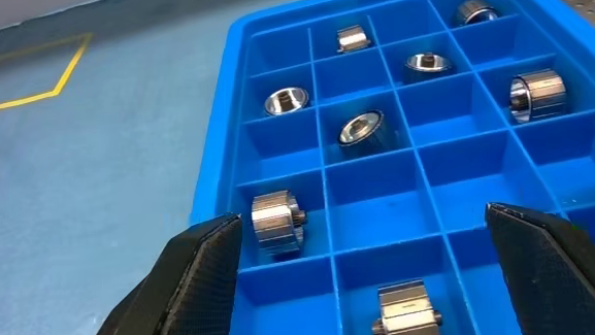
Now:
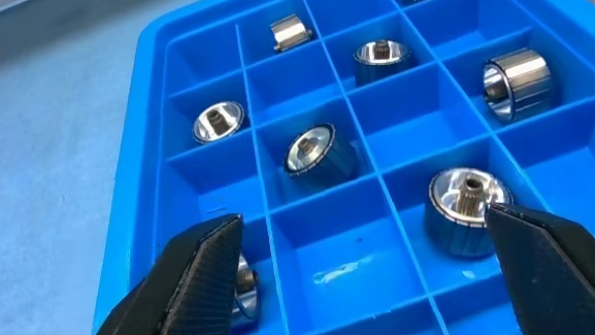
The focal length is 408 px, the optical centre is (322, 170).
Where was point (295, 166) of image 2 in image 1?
[346, 139]
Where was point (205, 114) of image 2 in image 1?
[277, 94]
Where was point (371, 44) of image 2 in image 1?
[420, 55]
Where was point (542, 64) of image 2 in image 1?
[559, 82]
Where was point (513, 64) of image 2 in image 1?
[535, 79]
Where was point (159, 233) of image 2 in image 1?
[237, 171]
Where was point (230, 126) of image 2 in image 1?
[295, 106]
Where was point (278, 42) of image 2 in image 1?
[342, 45]
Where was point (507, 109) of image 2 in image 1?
[527, 117]
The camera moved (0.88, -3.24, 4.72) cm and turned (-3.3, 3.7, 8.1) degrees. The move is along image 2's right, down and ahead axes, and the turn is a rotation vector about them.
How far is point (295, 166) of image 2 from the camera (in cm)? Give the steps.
Match in image 1: (346, 139)
Lens distortion: small
With the camera's turn undone = (346, 139) rotated by (3.3, -3.7, -8.1) degrees = (313, 114)
Shift in y = 114 − 166 = -52 px
Pixels from centre = 114 − 170 = -56 px
Depth = (focal length × move down − pixels from centre × move ahead) ÷ shift = (408 × (-3.24) − (-56) × 4.72) ÷ (-52) = (-1321.92 − (-264.32)) ÷ (-52) = -1057.6 ÷ (-52) = 20.3 cm
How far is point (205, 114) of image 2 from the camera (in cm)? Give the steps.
Match in image 1: (277, 94)
Lens distortion: small
With the camera's turn undone = (277, 94) rotated by (3.3, -3.7, -8.1) degrees = (237, 78)
Shift in y = 78 − 114 = -36 px
Pixels from centre = 78 − 170 = -92 px
Depth = (focal length × move down − pixels from centre × move ahead) ÷ shift = (408 × (-3.24) − (-92) × 4.72) ÷ (-36) = (-1321.92 − (-434.24)) ÷ (-36) = -887.68 ÷ (-36) = 24.7 cm
